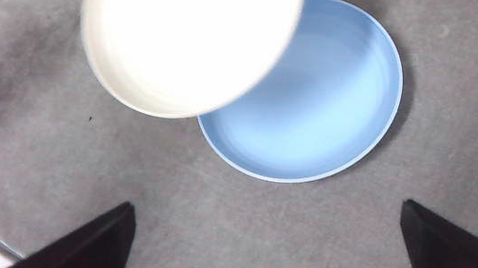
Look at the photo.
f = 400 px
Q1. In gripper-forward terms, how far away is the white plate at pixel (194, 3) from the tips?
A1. Around 24.5 centimetres forward.

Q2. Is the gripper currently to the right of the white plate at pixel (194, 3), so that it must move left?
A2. Yes.

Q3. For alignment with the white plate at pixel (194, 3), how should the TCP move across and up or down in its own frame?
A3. The gripper should go 6.2 centimetres left and 3.9 centimetres up.

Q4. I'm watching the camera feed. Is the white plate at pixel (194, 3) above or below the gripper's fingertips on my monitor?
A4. The white plate at pixel (194, 3) appears above the gripper's fingertips in the picture.

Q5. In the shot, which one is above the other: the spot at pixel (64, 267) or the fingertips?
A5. The fingertips appear above the spot at pixel (64, 267) in the shot.

